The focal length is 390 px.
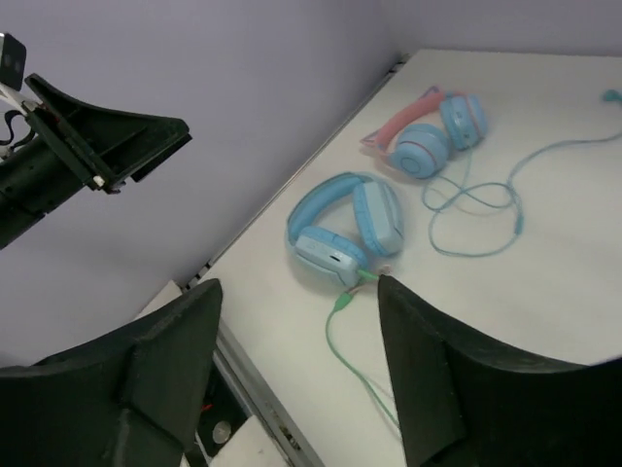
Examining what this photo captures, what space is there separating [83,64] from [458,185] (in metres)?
0.59

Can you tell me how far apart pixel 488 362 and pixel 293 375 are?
1.608 ft

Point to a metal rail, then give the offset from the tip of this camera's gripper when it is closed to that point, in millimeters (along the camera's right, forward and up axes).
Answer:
[253,409], offset (-77, 377, -218)

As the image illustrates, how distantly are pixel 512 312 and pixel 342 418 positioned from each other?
23.2 centimetres

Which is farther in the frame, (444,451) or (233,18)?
(233,18)

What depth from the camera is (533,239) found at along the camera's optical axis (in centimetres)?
46.5

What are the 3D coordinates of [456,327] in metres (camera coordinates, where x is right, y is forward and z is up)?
(0.035, 0.093, -0.022)

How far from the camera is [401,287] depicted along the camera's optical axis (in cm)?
12.7

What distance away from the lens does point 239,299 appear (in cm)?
66.8

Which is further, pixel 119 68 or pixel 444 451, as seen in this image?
pixel 119 68

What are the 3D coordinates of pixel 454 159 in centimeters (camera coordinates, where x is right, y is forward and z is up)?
(22.3, 60.4, 12.2)

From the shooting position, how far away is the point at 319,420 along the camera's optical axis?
469 millimetres

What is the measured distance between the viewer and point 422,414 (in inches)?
3.59

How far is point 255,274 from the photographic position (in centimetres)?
68.3

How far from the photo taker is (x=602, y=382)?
0.04 metres

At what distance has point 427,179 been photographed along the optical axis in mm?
608

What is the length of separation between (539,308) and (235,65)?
2.052 ft

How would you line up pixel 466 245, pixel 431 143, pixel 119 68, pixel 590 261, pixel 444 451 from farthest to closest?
pixel 119 68
pixel 431 143
pixel 466 245
pixel 590 261
pixel 444 451
